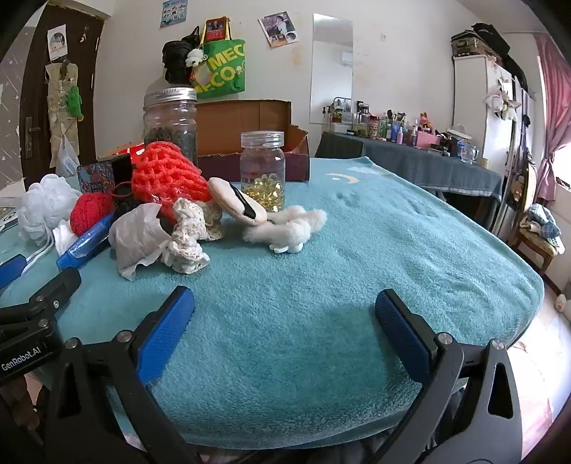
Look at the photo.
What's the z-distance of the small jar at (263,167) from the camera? approx. 7.6 inches
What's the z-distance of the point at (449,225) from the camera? approx. 8.1 inches
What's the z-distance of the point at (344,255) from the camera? approx. 6.1 inches
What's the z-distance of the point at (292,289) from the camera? approx. 4.8 inches
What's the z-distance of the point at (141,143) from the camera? approx. 16.0 inches
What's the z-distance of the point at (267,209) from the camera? approx. 8.3 inches
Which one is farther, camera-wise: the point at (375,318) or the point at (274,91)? the point at (274,91)
